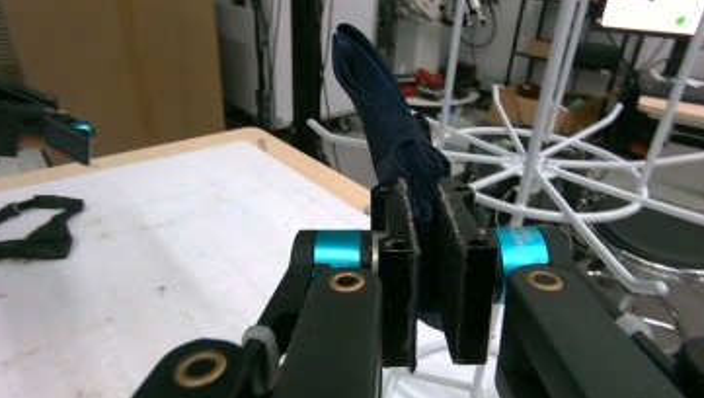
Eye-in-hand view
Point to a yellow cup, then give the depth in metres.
I'd need a view that shows the yellow cup, and this one doesn't.

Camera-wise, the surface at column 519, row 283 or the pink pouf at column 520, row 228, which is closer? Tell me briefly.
No pink pouf in view, so I can't say.

depth from camera for the surface at column 615, row 26
[metres] Use a full sentence.
From the look of it, the surface at column 615, row 26 is 1.353 meters from the camera.

What's the distance to the fabric at column 387, row 127 from the camera position? [metres] Use a full sentence.
From the look of it, the fabric at column 387, row 127 is 0.124 meters from the camera.

